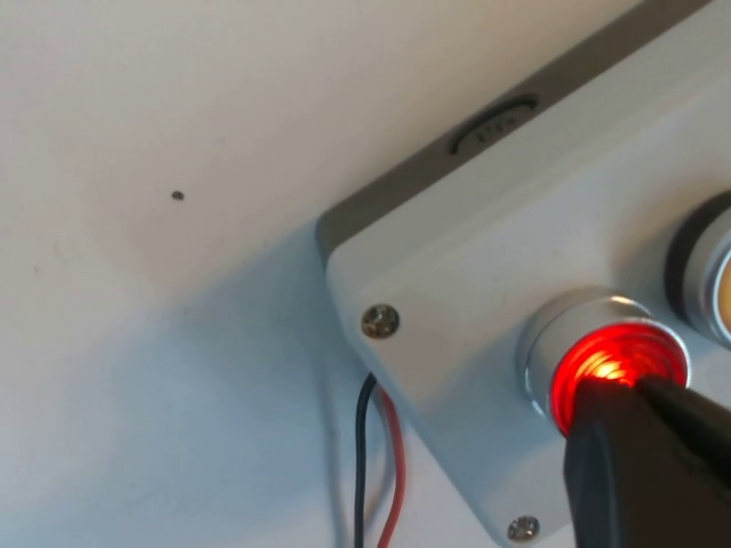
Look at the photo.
depth order the box at (458, 285) vs the surface at (218, 209) - farther:
The surface at (218, 209)
camera proximity the surface at (343, 510) vs the lit button at (599, 352):
The lit button at (599, 352)
the surface at (78, 524)-the surface at (657, 440) closer to camera:
The surface at (657, 440)
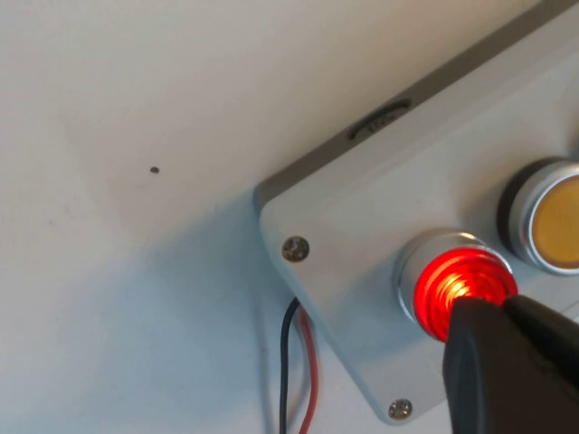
depth order the yellow button at (556, 221) vs the surface at (49, 344) - farther:
The surface at (49, 344)
camera proximity the surface at (570, 130) vs the surface at (21, 373):
The surface at (570, 130)
the surface at (417, 71)-the surface at (441, 389) closer to camera:
The surface at (441, 389)
